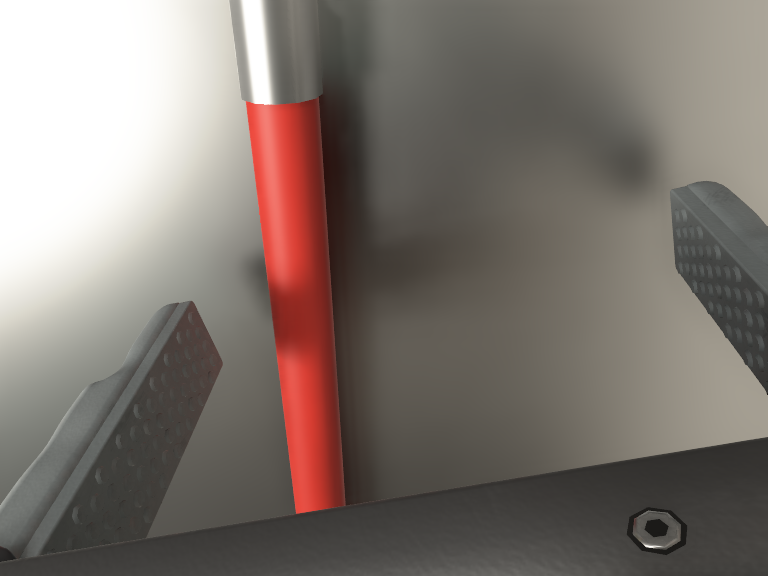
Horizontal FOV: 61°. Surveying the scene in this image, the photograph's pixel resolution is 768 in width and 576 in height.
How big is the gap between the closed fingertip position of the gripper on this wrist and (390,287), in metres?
0.024

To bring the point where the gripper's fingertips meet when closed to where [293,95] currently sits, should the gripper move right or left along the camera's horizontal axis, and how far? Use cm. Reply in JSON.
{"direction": "left", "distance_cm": 2.9}

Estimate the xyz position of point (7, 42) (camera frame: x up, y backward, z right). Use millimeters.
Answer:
(56, -148, -86)

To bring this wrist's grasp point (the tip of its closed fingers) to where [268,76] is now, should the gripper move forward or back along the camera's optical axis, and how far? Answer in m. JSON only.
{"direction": "back", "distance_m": 0.021}

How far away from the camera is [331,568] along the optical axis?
61mm

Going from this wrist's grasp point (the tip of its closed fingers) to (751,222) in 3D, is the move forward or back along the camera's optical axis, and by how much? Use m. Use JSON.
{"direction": "back", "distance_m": 0.035}

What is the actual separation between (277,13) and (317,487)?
5.12 inches

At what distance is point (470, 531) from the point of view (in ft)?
0.198

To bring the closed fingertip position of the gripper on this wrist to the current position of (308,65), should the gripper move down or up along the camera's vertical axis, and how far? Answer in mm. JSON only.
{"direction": "up", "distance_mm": 45}

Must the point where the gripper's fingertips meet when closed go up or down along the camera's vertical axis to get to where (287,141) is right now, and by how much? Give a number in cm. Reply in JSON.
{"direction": "up", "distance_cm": 3.1}

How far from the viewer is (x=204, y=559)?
2.62 inches

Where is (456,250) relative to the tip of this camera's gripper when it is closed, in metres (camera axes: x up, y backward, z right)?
(0.009, -0.016, 0.009)

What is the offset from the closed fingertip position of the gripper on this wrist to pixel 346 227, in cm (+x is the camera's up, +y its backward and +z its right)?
(1.5, -1.4, -1.9)

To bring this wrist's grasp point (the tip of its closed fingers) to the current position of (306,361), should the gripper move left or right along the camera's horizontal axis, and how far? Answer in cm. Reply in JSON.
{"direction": "left", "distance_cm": 3.0}

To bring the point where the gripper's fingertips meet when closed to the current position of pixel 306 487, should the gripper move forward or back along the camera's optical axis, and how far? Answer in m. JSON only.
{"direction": "forward", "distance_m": 0.040}

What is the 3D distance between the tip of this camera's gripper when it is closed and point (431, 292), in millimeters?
23

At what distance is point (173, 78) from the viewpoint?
150 millimetres

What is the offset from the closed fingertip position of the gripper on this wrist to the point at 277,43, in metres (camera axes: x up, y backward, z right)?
(0.047, 0.024, -0.031)
